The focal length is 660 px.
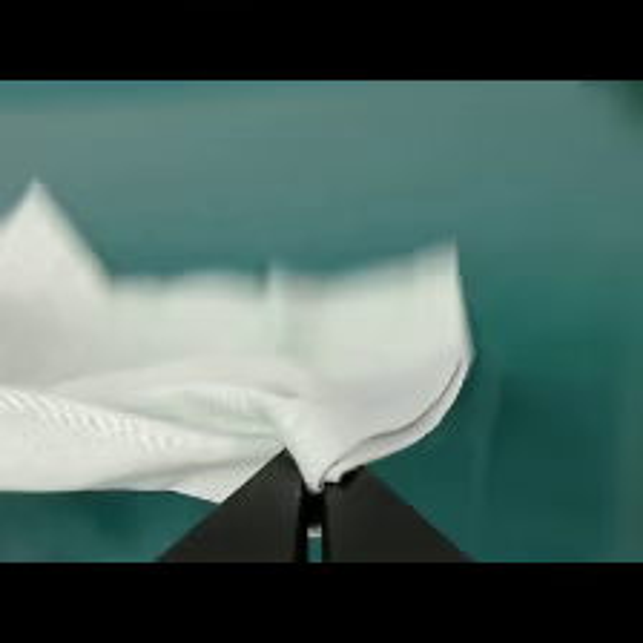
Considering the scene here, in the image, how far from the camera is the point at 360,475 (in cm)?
13.9

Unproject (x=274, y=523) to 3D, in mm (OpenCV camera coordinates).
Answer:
(-1, 29, 116)

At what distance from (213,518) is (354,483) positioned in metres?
0.032

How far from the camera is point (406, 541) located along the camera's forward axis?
10.8cm

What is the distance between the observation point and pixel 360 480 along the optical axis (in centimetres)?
13.5

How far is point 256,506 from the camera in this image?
0.122m

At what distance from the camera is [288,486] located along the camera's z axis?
132mm

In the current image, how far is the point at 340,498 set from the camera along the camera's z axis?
0.128 meters

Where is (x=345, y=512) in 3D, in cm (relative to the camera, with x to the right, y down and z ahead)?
(1.2, 2.9, 12.2)

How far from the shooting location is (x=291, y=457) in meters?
0.149

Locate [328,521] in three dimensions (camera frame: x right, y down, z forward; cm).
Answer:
(0.9, 3.1, 12.4)

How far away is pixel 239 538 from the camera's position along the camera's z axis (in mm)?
109

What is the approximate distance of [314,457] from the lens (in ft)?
0.491
